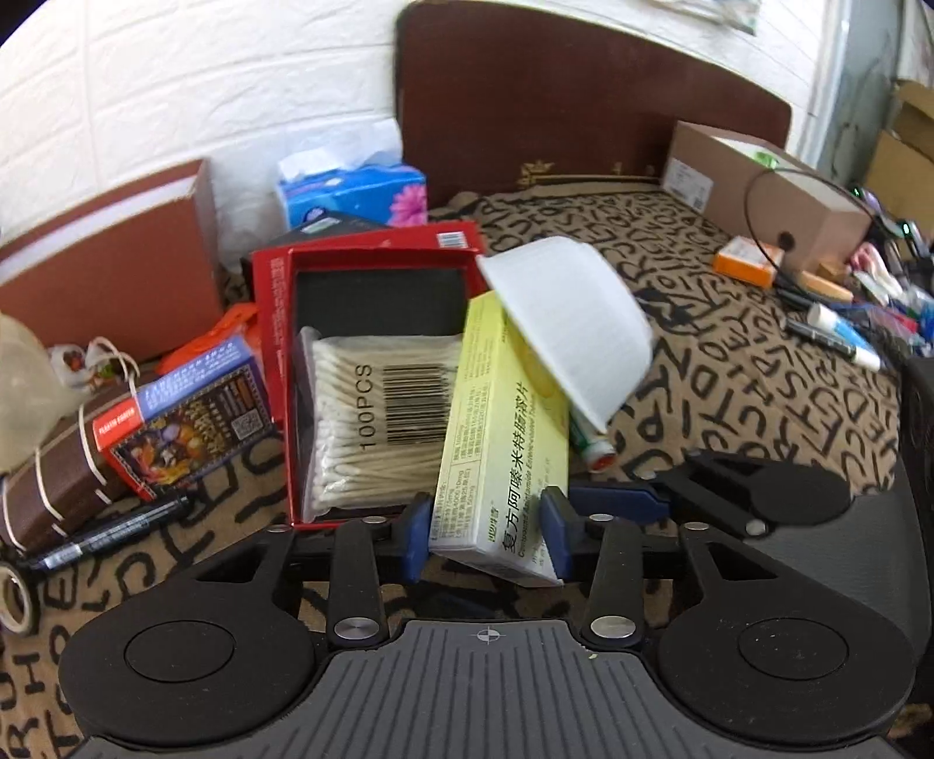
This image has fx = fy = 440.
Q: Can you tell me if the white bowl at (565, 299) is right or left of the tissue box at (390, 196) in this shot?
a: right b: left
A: a: right
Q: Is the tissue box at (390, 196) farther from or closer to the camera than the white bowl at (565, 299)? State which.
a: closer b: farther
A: b: farther
